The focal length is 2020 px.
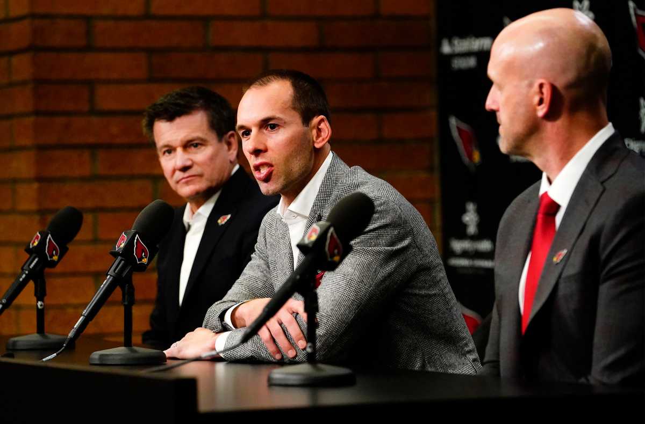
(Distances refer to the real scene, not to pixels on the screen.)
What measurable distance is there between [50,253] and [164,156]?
7.09ft

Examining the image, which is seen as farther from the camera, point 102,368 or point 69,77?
point 69,77

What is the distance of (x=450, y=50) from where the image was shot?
825cm

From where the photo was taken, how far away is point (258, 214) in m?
7.30

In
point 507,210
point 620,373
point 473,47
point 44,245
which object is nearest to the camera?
point 620,373

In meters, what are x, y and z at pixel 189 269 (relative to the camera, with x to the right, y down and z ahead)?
(-0.50, 0.22, 7.54)

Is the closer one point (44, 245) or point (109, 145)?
point (44, 245)

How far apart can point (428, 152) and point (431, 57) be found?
1.39ft

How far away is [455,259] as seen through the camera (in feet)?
26.7

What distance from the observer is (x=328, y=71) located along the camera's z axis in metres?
8.97

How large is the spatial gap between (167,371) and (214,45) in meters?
4.57

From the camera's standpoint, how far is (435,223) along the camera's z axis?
9.07 meters

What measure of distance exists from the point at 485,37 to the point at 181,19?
5.54 ft

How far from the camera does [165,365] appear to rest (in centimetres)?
473

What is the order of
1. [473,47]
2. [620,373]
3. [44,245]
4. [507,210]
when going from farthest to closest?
1. [473,47]
2. [44,245]
3. [507,210]
4. [620,373]

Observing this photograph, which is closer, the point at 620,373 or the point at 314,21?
the point at 620,373

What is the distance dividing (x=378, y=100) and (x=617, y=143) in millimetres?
4967

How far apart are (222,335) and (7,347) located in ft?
2.65

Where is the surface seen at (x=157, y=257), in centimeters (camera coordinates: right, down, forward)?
(-68, 19, 832)

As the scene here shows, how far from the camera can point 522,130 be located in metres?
4.13

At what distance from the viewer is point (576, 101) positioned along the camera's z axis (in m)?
4.06

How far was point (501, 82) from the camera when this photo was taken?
13.7 feet

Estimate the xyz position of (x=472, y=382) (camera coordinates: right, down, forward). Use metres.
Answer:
(0.29, 0.33, 3.85)
